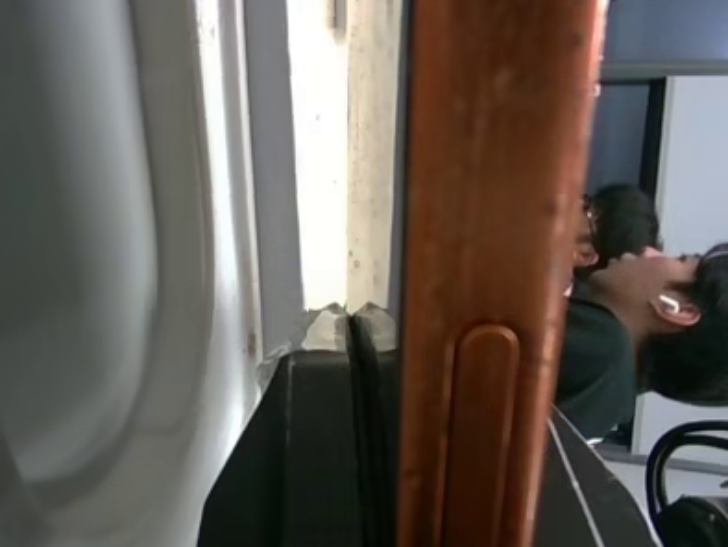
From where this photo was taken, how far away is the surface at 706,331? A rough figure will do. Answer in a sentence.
From the viewpoint of this photo, the surface at 706,331 is 97 cm away.
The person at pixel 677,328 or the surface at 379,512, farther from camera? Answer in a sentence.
Seen from the camera, of the person at pixel 677,328 and the surface at 379,512 the further one is the person at pixel 677,328.
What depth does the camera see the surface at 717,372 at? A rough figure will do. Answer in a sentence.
Seen from the camera, the surface at 717,372 lies at a depth of 96 cm.
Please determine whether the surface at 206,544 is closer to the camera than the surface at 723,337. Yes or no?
yes
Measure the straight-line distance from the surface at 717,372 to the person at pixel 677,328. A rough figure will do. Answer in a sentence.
Measured point to point, the surface at 717,372 and the person at pixel 677,328 are 7 cm apart.
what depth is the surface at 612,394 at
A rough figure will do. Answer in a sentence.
The camera sees the surface at 612,394 at a depth of 96 cm.
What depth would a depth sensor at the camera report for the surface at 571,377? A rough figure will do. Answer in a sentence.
The surface at 571,377 has a depth from the camera of 95 cm.
